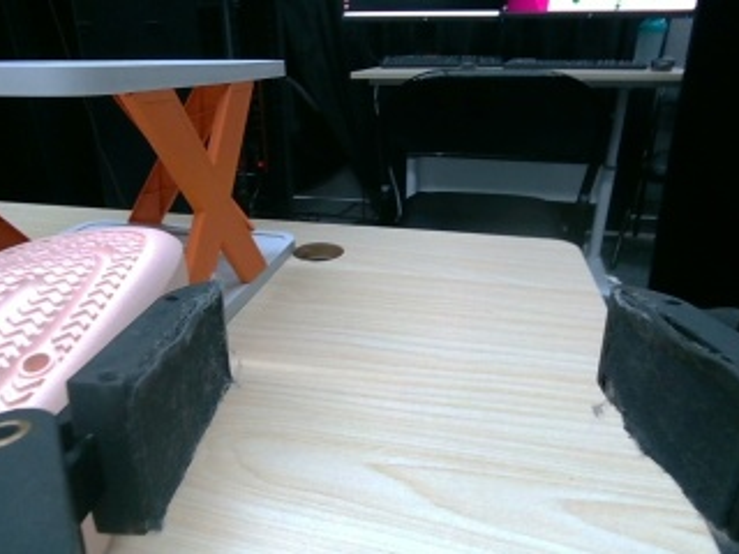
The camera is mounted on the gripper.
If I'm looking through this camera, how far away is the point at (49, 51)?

~168.1 centimetres

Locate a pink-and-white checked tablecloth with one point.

The camera can't see the pink-and-white checked tablecloth from here.

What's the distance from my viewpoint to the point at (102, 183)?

~195.0 centimetres

